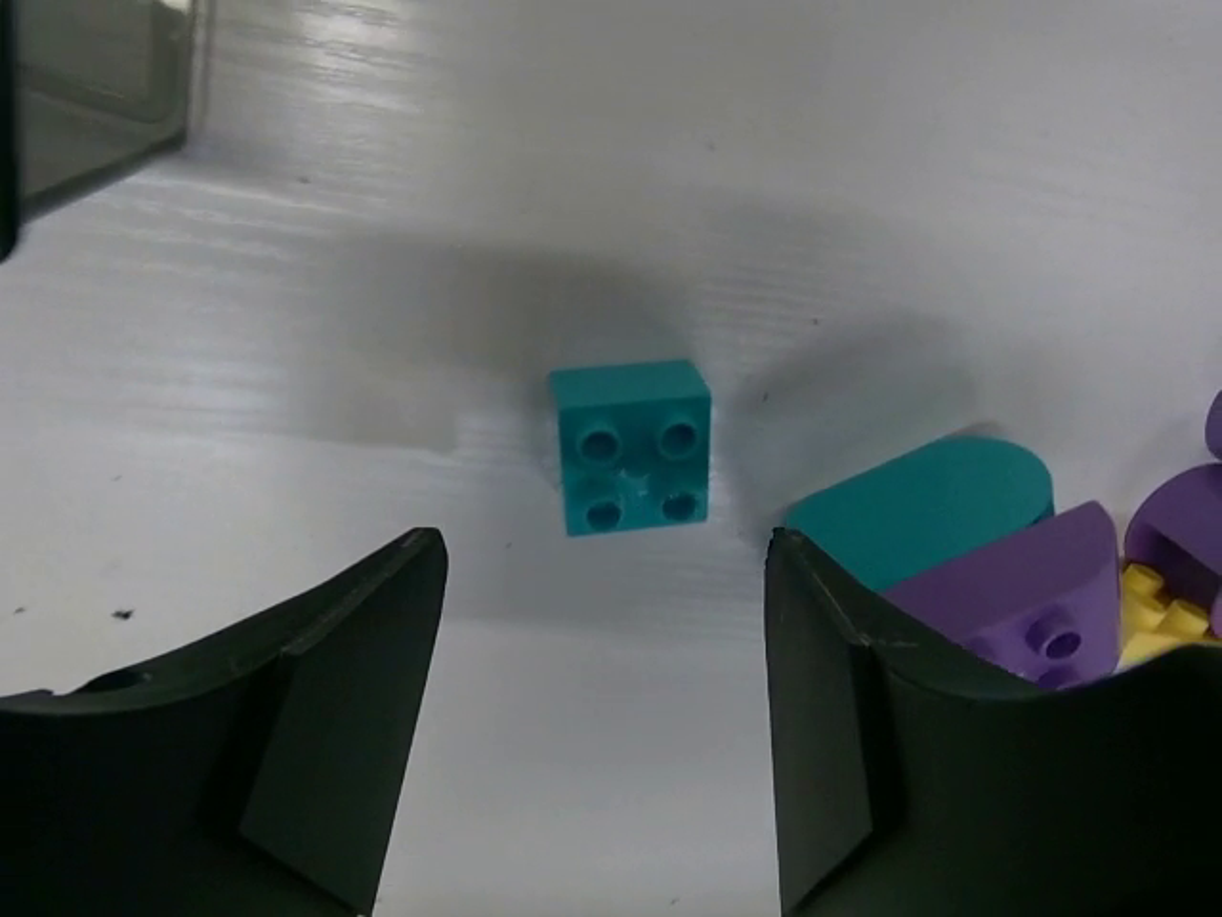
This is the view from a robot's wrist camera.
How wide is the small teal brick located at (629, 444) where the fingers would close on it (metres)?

About 0.031 m

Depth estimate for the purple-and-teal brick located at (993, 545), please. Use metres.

About 0.152 m

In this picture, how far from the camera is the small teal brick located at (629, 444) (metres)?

About 0.154 m

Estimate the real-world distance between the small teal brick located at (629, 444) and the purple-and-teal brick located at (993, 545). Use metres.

About 0.077 m

